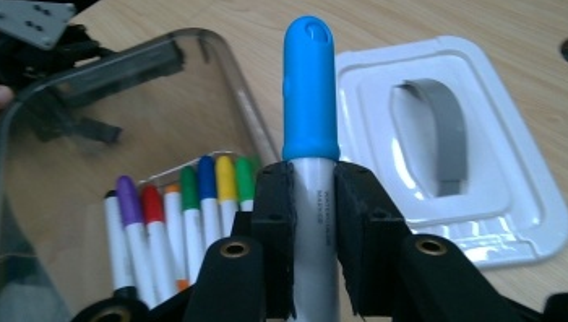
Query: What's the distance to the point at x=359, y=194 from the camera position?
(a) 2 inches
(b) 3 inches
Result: (b)
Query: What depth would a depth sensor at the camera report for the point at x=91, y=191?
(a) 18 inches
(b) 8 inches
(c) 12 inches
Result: (c)
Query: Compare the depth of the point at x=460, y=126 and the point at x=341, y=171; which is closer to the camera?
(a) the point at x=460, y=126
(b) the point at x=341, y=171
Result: (b)
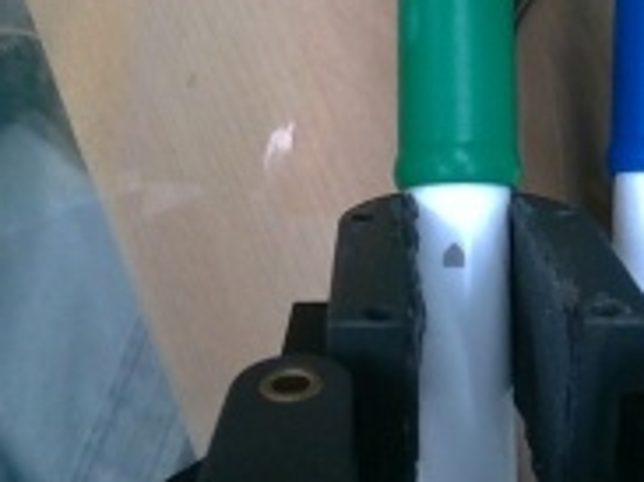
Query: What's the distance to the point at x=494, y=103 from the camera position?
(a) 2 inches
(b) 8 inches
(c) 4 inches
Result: (c)
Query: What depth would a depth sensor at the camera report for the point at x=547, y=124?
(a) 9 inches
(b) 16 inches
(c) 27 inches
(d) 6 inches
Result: (d)
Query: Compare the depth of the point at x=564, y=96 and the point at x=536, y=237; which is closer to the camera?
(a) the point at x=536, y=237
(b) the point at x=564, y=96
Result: (a)
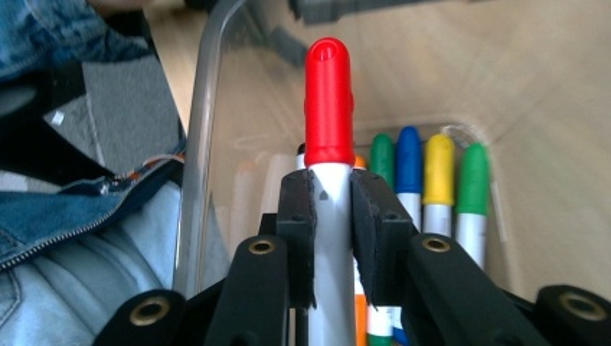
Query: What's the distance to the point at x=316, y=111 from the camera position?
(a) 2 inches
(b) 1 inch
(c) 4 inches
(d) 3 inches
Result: (c)
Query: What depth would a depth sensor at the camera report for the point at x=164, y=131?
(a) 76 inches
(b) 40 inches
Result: (b)
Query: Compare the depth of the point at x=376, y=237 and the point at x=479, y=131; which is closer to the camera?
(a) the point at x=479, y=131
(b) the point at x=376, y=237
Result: (b)
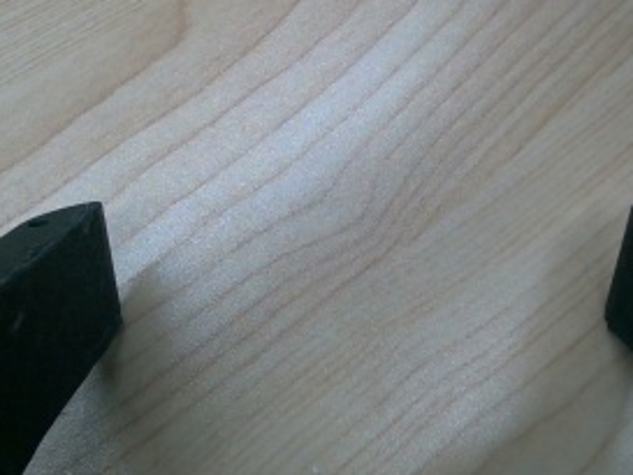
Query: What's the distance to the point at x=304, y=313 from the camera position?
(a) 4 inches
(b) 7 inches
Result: (a)
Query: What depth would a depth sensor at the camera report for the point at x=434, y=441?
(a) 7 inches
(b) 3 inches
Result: (b)
